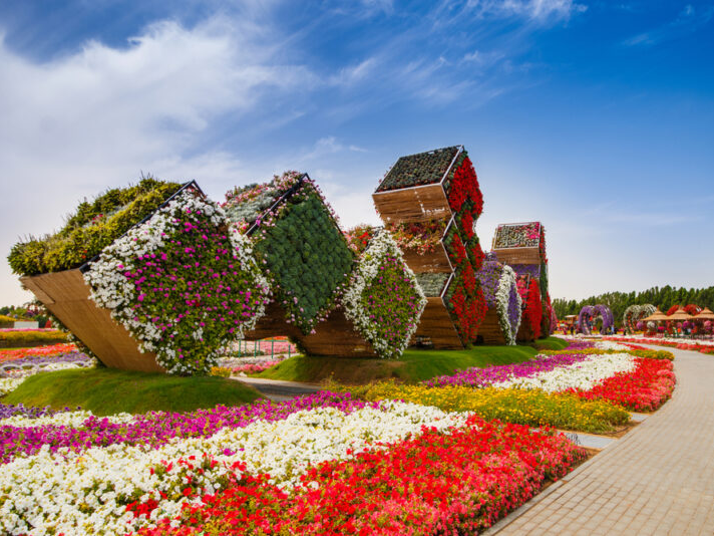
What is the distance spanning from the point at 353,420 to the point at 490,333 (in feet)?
57.2

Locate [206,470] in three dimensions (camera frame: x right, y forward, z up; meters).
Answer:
(-1.52, 4.82, -2.03)

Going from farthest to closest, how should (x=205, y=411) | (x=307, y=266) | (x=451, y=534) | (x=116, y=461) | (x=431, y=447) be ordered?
(x=307, y=266), (x=205, y=411), (x=431, y=447), (x=116, y=461), (x=451, y=534)

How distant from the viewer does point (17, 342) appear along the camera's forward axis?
85.3ft

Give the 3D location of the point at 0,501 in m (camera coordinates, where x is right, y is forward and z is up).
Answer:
(-3.01, 4.06, -1.97)

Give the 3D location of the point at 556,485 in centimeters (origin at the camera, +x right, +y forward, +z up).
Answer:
(223, 534, -243)

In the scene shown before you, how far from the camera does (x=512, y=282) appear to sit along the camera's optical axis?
24106mm

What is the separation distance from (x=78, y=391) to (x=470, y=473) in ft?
27.6

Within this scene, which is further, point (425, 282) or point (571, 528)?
point (425, 282)

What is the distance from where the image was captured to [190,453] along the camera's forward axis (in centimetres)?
541

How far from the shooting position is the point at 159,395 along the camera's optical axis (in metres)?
8.79

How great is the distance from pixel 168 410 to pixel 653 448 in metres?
7.84

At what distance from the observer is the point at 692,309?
6539cm

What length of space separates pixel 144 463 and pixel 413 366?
977cm

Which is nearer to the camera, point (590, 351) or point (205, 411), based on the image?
point (205, 411)

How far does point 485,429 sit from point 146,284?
6.54m

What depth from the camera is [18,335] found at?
2566cm

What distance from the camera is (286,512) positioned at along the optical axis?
4230mm

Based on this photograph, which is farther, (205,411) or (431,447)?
(205,411)

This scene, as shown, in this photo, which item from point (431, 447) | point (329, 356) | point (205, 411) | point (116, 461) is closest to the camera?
point (116, 461)

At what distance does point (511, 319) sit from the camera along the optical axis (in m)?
24.4

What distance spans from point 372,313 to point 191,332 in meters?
5.76

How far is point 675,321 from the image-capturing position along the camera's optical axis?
54.3 metres
